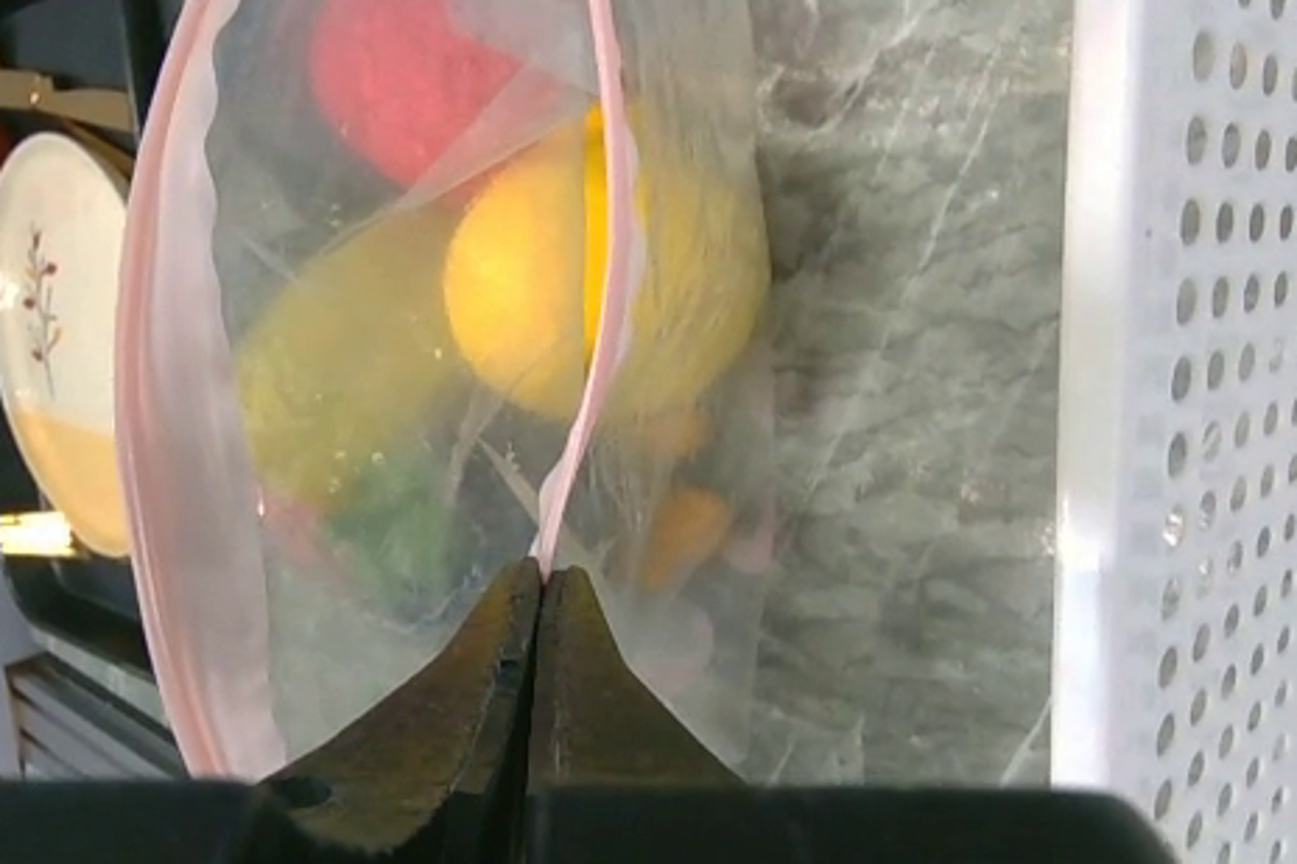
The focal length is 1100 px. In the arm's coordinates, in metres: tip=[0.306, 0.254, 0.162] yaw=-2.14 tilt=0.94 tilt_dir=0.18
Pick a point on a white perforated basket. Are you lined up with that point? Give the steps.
White perforated basket: at (1253, 683)
Spot straight below the gripper: (1005, 423)
Error right in the picture ≈ 0.062 m
Error up in the picture ≈ -0.035 m
Picture right, in the arm's axes = (cos(yaw), sin(yaw)) = (cos(-2.14), sin(-2.14)) = (-0.539, -0.842)
Picture up, in the arm's axes = (-sin(yaw), cos(yaw)) = (0.842, -0.539)
Move = error right × picture right + error up × picture up = 0.062 × (-0.539, -0.842) + (-0.035) × (0.842, -0.539) = (-0.063, -0.033) m
New position = tip + move = (0.306, 0.254) + (-0.063, -0.033) = (0.243, 0.221) m
Distance to move = √((-0.063)² + (-0.033)²) = 0.071 m
Lined up (within 0.02 m)? 0.071 ≥ 0.02, so no
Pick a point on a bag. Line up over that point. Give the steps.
Bag: at (445, 267)
Spot straight below the gripper: (1005, 423)
Error right in the picture ≈ -0.094 m
Error up in the picture ≈ 0.036 m
Picture right, in the arm's axes = (cos(yaw), sin(yaw)) = (cos(-2.14), sin(-2.14)) = (-0.539, -0.842)
Picture up, in the arm's axes = (-sin(yaw), cos(yaw)) = (0.842, -0.539)
Move = error right × picture right + error up × picture up = -0.094 × (-0.539, -0.842) + 0.036 × (0.842, -0.539) = (0.081, 0.060) m
New position = tip + move = (0.306, 0.254) + (0.081, 0.060) = (0.387, 0.314) m
Distance to move = √(0.081² + 0.060²) = 0.101 m
Lined up before the move (within 0.02 m)? 0.101 ≥ 0.02, so no
